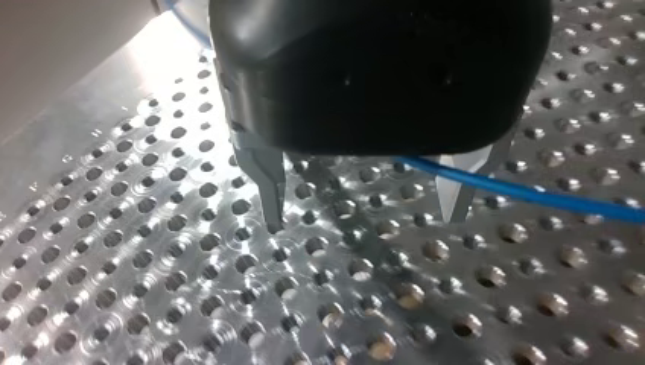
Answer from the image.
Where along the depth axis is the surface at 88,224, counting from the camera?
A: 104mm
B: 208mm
B

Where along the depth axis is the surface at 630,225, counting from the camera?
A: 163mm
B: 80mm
A

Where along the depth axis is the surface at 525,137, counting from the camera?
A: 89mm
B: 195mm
B

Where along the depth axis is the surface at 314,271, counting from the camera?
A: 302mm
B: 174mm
B

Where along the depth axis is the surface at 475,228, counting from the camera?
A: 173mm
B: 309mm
A

